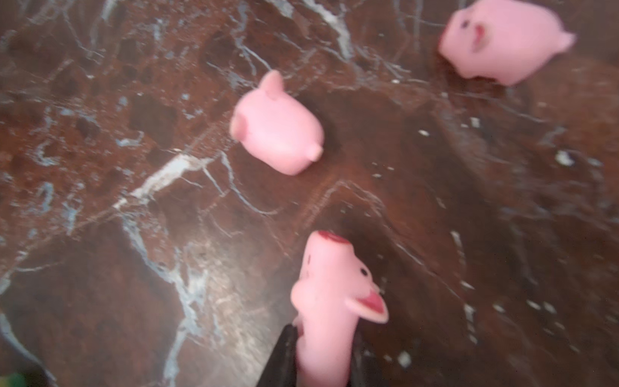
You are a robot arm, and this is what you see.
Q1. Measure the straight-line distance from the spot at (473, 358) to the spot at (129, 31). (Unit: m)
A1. 0.249 meters

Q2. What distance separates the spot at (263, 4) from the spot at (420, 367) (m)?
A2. It's about 0.198 meters.

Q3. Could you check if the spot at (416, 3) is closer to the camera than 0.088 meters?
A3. Nope

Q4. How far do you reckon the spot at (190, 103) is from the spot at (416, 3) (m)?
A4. Roughly 0.139 meters.

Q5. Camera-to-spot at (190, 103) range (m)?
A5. It's roughly 0.147 meters from the lens.

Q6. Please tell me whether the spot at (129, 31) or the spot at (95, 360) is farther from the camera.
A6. The spot at (129, 31) is further away.

